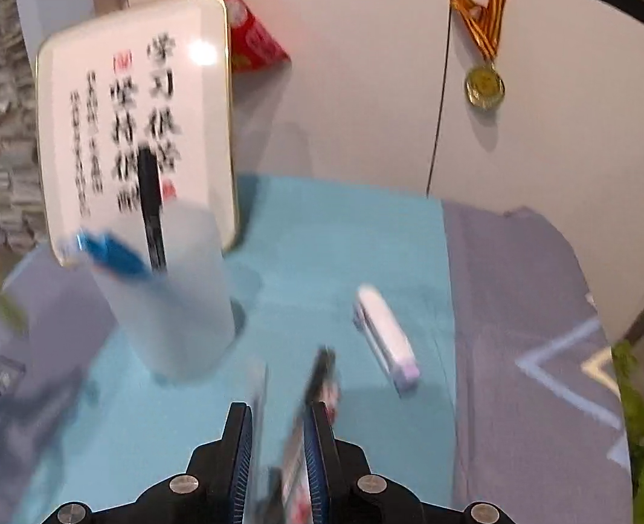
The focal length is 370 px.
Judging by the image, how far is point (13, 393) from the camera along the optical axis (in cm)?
19.5

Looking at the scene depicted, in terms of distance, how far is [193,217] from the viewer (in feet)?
0.674

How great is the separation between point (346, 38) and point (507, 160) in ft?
0.989

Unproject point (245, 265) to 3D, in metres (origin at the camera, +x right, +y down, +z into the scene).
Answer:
(-0.064, 0.003, 0.307)

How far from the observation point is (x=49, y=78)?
0.824 feet

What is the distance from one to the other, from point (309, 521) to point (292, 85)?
0.564 meters

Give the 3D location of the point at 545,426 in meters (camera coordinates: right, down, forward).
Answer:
(0.154, 0.102, 0.199)

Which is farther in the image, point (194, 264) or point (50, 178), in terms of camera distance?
point (50, 178)

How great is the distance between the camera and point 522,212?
0.431 meters

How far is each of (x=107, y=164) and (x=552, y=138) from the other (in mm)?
583

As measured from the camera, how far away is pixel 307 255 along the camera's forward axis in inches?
12.52

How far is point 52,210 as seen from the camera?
28.5cm

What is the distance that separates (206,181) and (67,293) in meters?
0.162

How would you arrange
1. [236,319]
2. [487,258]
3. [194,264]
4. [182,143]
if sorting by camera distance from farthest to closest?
[487,258] → [182,143] → [236,319] → [194,264]

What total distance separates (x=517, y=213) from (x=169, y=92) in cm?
40.5

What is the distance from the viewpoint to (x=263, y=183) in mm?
415

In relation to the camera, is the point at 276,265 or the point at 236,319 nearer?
the point at 236,319

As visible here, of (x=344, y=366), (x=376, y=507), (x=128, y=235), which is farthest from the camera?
(x=344, y=366)

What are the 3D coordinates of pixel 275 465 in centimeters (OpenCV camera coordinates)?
(-2.4, 11.1, 18.1)

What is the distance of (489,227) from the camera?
0.367 meters

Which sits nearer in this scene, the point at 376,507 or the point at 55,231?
the point at 376,507

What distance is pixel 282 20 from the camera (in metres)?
0.472

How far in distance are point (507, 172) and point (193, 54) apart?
481mm
